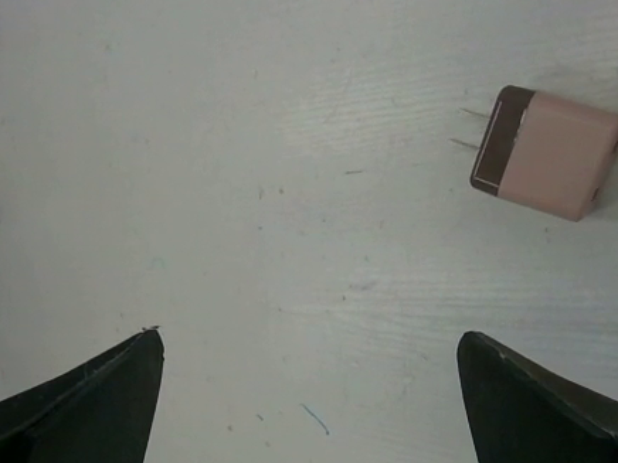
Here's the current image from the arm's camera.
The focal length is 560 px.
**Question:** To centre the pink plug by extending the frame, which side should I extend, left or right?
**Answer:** right

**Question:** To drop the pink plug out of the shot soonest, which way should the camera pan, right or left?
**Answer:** left

